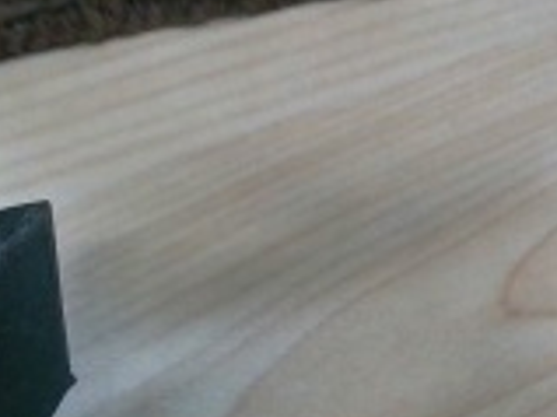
Which is nearer to us in this shot, the spot at (1, 85) or the spot at (446, 366)? -> the spot at (446, 366)
How far is the spot at (218, 68) to the spot at (555, 148) in meters? -> around 0.062 m
From the camera, how far is the spot at (278, 82) in meters? -> around 0.139 m
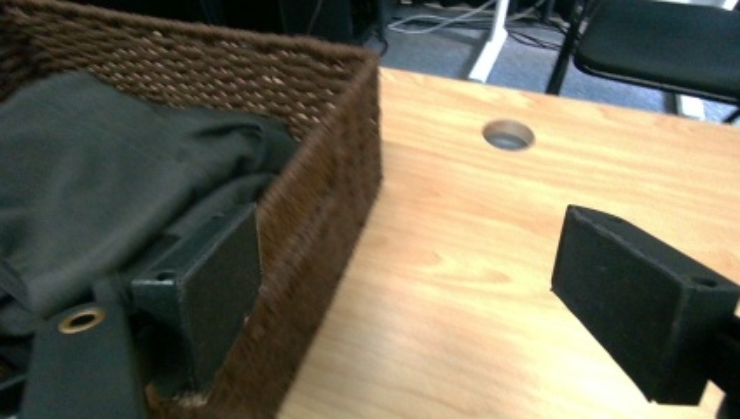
Which is nearer to us in this shot, the spot at (356, 339) or the spot at (250, 261)? -> the spot at (250, 261)
How far is the spot at (250, 261) to the spot at (489, 126) in meters? -> around 0.347 m
From the camera, how far is the spot at (564, 393) in meters? -> around 0.217 m
